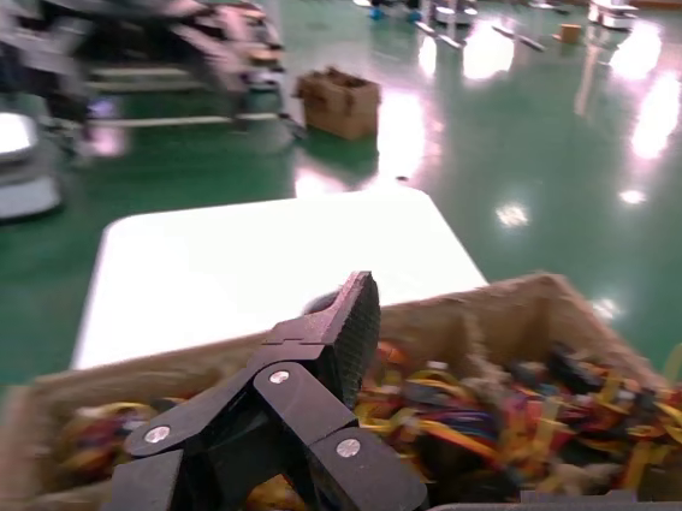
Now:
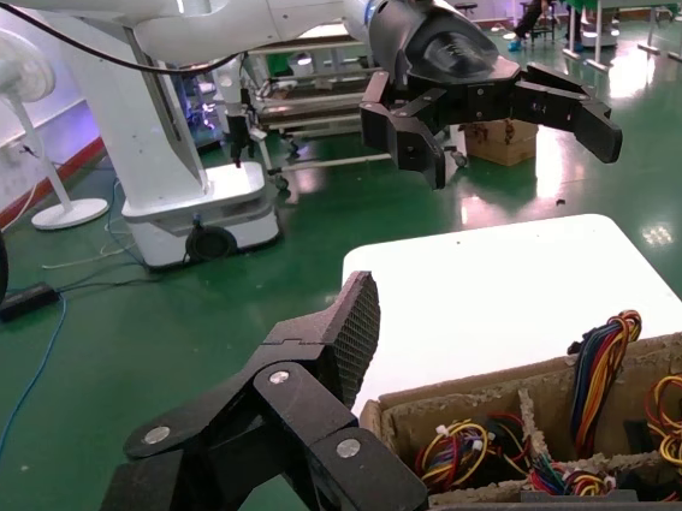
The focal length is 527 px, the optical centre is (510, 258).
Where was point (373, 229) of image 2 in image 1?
[186, 199]
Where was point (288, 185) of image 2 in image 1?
[74, 146]
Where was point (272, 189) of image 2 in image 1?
[51, 149]
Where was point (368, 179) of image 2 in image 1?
[186, 144]
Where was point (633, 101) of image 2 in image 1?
[485, 82]
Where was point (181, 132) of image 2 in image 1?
out of view
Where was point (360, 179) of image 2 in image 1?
[176, 144]
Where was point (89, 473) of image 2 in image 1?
out of view
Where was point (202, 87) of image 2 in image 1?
out of view
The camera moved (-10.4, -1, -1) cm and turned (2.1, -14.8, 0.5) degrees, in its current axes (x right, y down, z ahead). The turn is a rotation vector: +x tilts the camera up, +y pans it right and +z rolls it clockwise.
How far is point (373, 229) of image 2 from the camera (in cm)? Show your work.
Match in image 1: (186, 199)
Lens distortion: small
Without the rotation = (186, 199) rotated by (-2.1, 14.8, -0.5) degrees = (351, 226)
Parallax in x = 351 - 373 = -22 px
Pixels from centre = 351 - 510 = -159 px
Depth = (focal length * move right - pixels from centre * move ahead) / parallax = (527 * (-10.4) - (-159) * (-1)) / (-22) = (-5480.8 - 159) / (-22) = -5639.8 / (-22) = 256.4 cm
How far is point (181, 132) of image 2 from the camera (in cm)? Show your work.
Match in image 1: out of view, so can't triangulate
Depth by eye: about 215.9 cm
